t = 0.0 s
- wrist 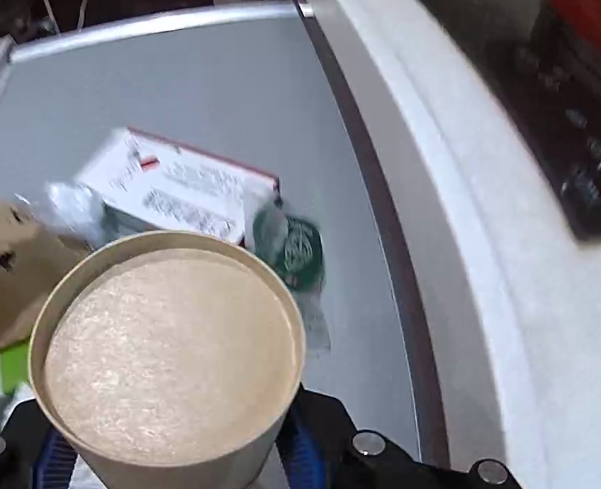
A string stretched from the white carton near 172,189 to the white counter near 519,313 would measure 221mm.
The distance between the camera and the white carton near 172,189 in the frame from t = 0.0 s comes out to 276mm.
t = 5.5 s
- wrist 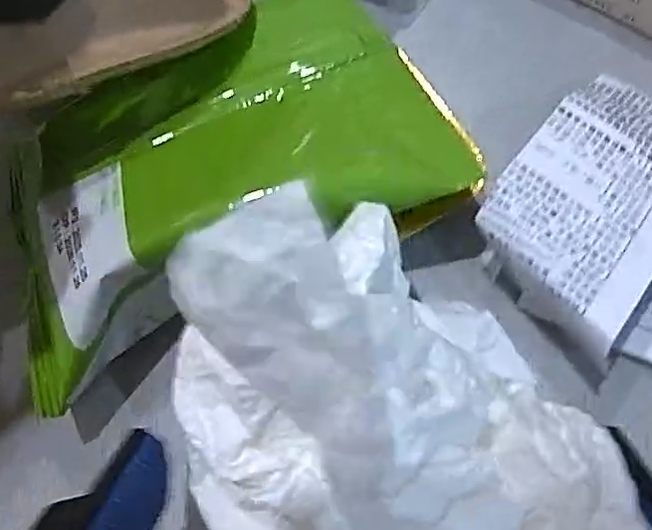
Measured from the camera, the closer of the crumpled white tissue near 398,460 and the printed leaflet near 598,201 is the crumpled white tissue.
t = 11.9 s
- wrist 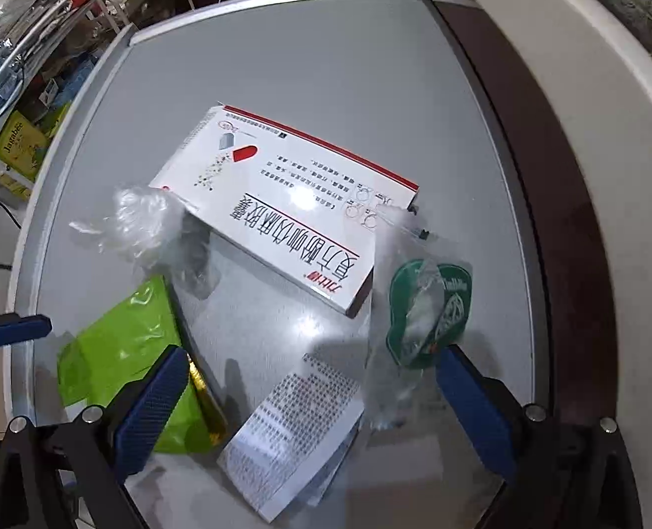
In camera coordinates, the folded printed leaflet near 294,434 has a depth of 110mm.
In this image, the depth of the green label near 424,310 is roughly 100mm.
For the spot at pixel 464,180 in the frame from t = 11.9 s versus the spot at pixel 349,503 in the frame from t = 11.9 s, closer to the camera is the spot at pixel 349,503 in the frame from t = 11.9 s.
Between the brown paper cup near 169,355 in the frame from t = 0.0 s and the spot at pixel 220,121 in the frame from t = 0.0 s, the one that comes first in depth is the brown paper cup near 169,355 in the frame from t = 0.0 s.
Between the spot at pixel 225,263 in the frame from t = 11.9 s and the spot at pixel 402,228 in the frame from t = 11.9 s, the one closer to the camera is the spot at pixel 402,228 in the frame from t = 11.9 s.
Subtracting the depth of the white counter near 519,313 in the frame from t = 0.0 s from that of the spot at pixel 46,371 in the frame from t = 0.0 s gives -60mm.
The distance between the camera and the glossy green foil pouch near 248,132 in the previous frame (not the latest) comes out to 134mm.
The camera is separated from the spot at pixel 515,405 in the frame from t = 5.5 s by 90mm.
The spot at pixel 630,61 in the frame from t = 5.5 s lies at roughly 151mm from the camera.
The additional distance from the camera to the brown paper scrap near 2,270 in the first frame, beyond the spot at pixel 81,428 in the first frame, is 138mm.
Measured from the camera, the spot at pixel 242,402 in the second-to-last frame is 98mm away.
